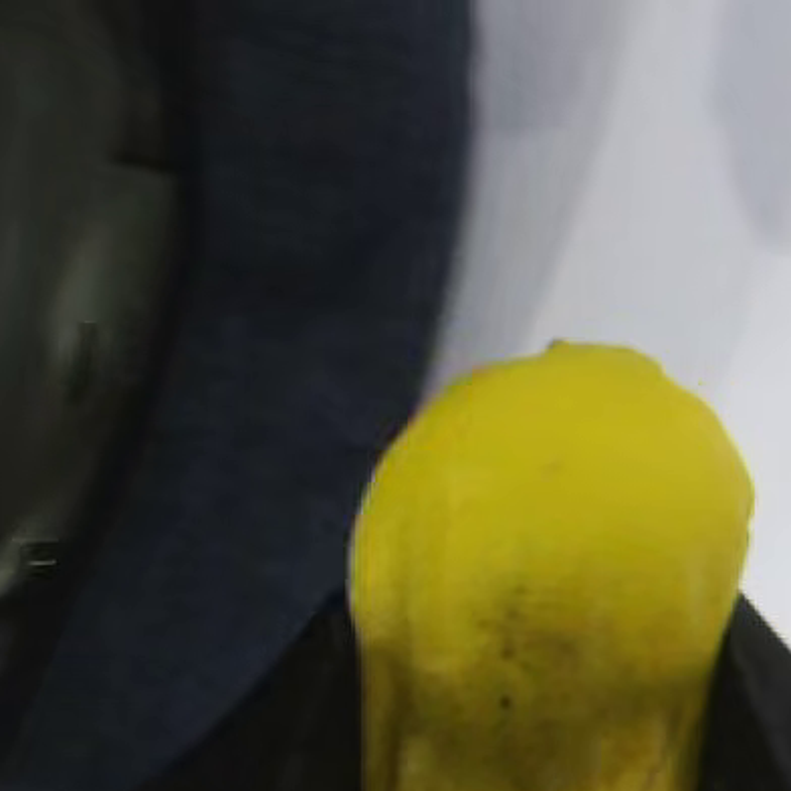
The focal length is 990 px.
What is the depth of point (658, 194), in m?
0.221
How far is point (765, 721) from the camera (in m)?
0.086
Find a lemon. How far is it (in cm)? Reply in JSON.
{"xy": [557, 513], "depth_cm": 9.7}
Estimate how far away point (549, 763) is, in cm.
9.8
